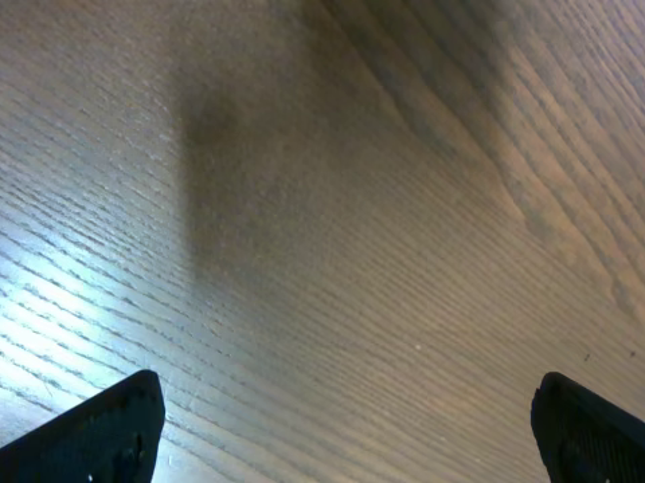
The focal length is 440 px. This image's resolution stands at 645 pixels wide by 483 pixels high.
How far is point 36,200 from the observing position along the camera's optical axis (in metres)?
0.163

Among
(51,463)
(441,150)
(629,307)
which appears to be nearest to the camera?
(51,463)

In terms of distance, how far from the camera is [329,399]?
211 millimetres

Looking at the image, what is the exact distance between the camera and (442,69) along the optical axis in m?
0.197

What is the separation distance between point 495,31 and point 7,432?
269 mm

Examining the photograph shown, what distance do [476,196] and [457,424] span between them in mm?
125

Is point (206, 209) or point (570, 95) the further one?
point (570, 95)

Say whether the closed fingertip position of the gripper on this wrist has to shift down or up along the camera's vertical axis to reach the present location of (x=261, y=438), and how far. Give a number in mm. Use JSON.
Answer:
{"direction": "down", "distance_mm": 58}

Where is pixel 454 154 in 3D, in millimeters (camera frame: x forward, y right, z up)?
(206, 64, 42)

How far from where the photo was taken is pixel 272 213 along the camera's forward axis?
0.187 metres

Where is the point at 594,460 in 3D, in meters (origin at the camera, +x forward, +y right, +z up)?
(0.070, 0.046, -0.037)

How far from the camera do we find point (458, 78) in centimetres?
20.0

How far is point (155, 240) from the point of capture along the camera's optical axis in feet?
0.579

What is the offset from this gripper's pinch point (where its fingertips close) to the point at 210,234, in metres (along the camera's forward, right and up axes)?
(0.087, -0.050, 0.037)

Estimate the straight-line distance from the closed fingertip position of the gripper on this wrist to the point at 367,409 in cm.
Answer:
13.4

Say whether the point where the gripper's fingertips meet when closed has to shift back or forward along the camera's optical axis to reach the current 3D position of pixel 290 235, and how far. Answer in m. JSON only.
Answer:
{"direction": "forward", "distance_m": 0.096}

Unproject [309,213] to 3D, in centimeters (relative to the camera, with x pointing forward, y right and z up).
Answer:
(19.2, -0.5, 1.2)

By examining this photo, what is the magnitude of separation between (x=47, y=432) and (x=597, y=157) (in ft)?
0.863

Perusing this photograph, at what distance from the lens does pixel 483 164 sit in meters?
0.211

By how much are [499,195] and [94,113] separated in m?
0.183

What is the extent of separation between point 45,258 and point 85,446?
0.119m

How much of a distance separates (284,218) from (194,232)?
0.037m

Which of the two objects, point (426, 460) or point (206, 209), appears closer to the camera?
point (206, 209)

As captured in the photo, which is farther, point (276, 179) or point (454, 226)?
point (454, 226)

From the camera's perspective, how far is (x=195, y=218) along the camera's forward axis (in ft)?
0.588

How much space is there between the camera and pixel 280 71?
0.584 feet

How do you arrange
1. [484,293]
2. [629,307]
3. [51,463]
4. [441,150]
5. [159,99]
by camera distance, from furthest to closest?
1. [629,307]
2. [484,293]
3. [441,150]
4. [159,99]
5. [51,463]
